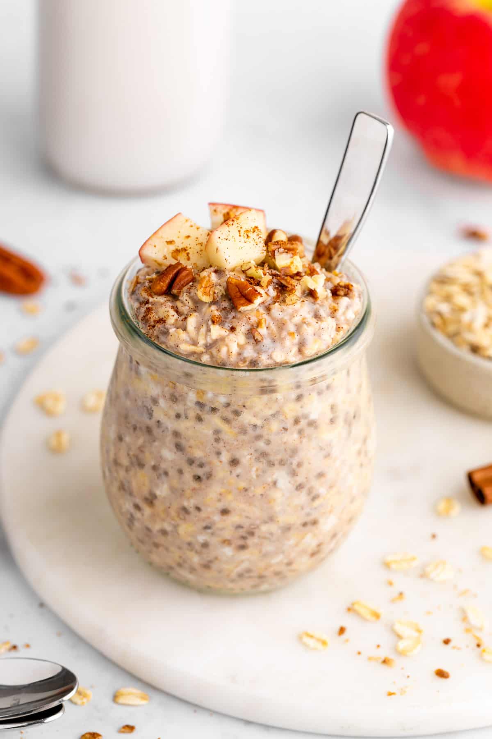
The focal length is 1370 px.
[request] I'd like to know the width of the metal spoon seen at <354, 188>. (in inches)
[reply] 0.5 inches
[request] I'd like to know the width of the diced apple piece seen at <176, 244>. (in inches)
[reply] 0.6 inches
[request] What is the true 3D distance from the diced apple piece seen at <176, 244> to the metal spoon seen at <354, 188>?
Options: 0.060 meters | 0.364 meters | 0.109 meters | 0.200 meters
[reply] 0.060 meters
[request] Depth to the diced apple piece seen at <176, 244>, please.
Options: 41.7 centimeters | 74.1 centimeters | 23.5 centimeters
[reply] 41.7 centimeters
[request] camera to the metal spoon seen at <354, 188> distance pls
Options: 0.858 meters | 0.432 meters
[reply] 0.432 meters
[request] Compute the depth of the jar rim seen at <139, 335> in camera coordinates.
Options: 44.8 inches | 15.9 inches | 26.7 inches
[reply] 15.9 inches
